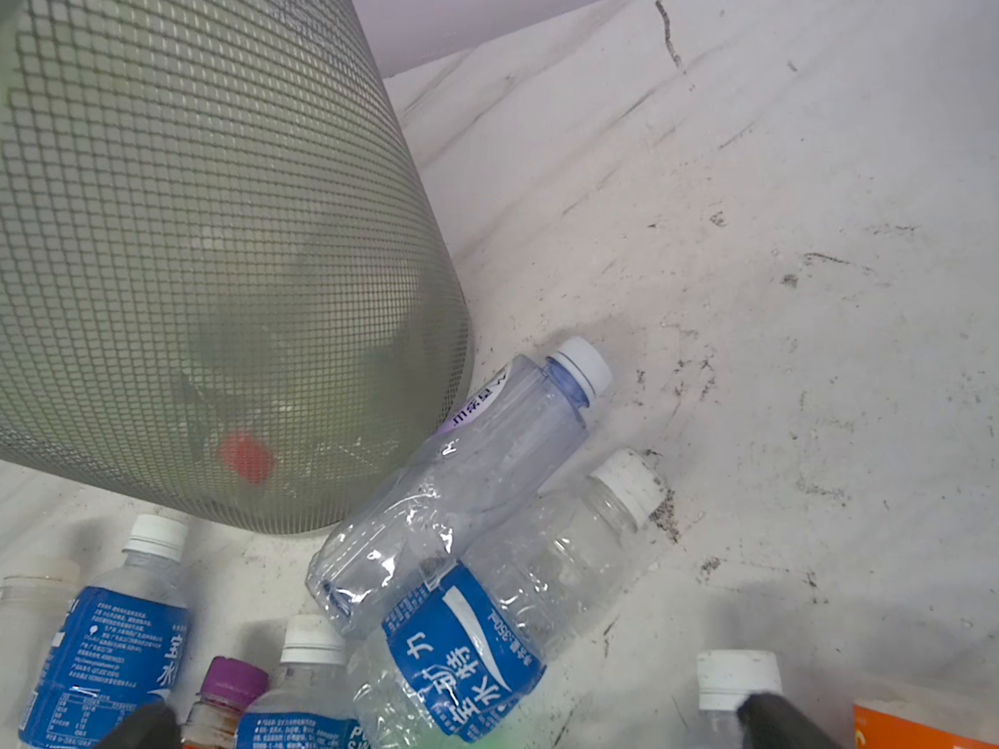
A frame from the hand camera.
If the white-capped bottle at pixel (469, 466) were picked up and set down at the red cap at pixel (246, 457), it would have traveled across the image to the left.
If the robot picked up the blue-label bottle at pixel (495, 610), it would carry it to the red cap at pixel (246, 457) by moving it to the left in the frame.
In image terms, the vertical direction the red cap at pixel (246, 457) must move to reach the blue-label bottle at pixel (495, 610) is down.
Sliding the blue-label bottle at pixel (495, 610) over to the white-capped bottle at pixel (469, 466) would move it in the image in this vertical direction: up.
